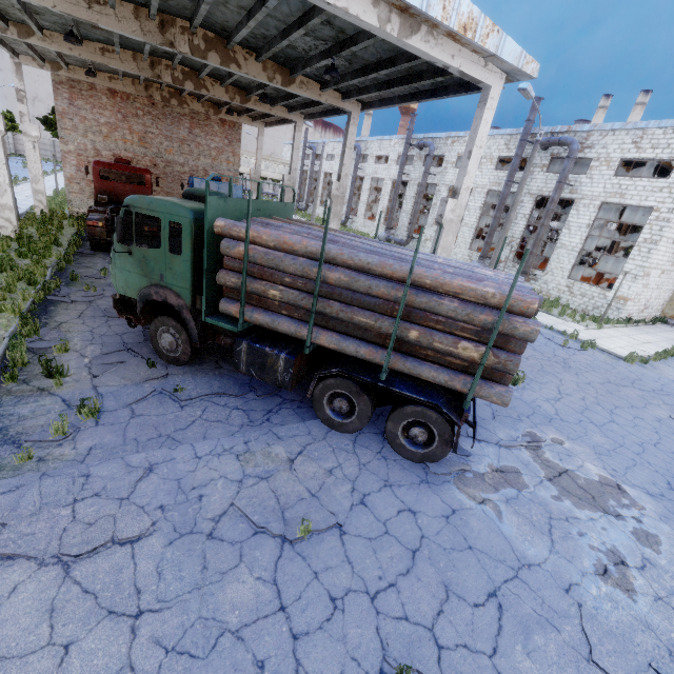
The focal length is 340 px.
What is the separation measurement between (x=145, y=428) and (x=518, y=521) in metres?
6.70

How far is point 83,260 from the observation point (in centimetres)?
1408

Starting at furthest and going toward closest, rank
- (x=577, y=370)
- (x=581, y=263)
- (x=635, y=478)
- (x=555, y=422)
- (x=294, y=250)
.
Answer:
1. (x=581, y=263)
2. (x=577, y=370)
3. (x=555, y=422)
4. (x=635, y=478)
5. (x=294, y=250)

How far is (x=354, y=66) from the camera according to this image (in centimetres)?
1078

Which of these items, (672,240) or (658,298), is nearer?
(672,240)

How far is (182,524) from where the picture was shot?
15.1ft

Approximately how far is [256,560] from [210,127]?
26785 mm

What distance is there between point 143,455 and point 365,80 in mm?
13093

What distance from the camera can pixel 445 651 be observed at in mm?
3820

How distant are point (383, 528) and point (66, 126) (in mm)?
27081

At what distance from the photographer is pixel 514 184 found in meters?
26.8

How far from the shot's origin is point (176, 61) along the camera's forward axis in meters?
14.2

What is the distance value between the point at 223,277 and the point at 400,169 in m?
35.4

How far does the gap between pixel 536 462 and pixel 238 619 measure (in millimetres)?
6399

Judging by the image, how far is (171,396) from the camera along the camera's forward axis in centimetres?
705

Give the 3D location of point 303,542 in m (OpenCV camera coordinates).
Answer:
(-0.46, 2.86, 4.68)

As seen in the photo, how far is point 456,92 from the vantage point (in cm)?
1004

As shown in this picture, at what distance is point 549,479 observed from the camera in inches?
267

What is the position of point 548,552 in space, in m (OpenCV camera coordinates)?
(3.28, 3.35, 5.24)

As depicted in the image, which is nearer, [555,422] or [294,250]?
[294,250]

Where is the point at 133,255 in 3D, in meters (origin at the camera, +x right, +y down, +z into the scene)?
(-4.43, -1.77, 7.32)

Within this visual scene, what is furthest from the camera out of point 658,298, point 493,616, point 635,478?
point 658,298

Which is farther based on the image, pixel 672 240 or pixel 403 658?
pixel 672 240
